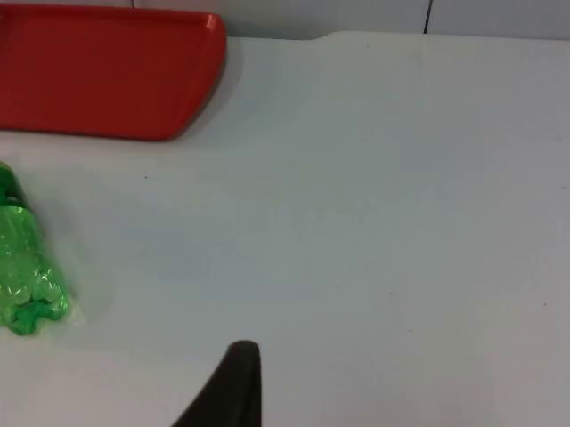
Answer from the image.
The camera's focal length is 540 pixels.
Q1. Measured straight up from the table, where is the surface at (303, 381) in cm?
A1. 0.0

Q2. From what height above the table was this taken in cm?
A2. 39.1

